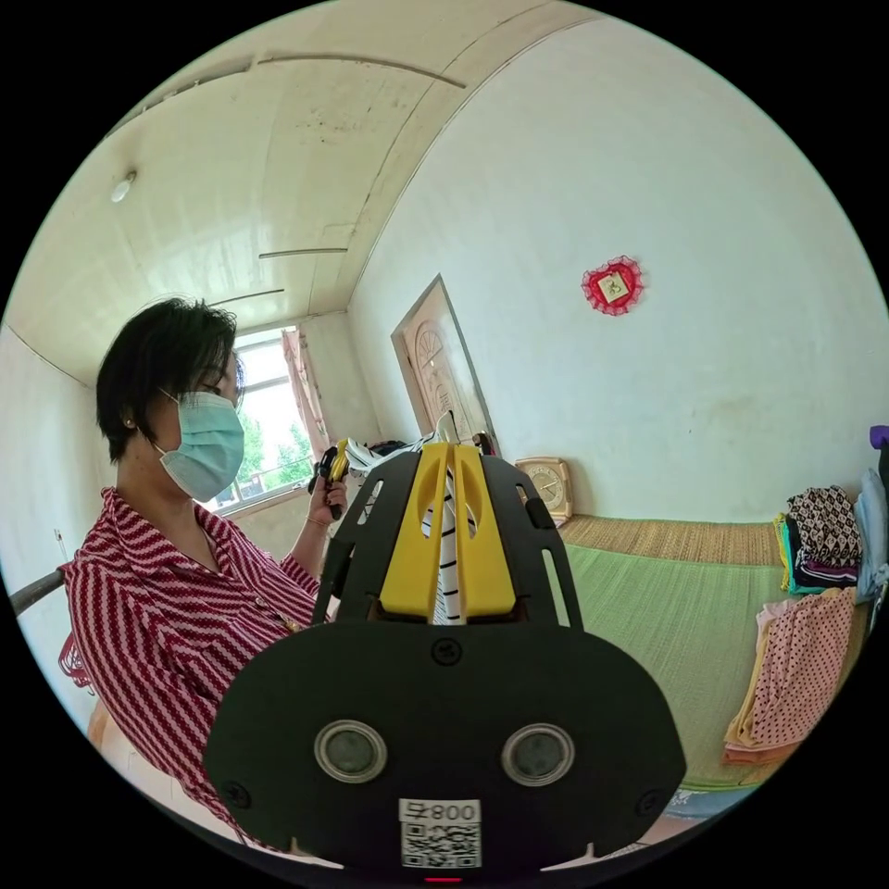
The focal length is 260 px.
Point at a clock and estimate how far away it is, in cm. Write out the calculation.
Position in the image: (551, 480)
Edges: (535, 457), (571, 508)
Size in the image = sqrt((571 - 535)**2 + (508 - 457)**2) = 62 px
Actual size ~ 31.2 cm
Depth = focal length * actual size / size in the image = 260 * 31.2 / 62 = 130.8 cm
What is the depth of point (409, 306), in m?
1.845
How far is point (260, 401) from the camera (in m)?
2.719
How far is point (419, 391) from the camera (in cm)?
229.4
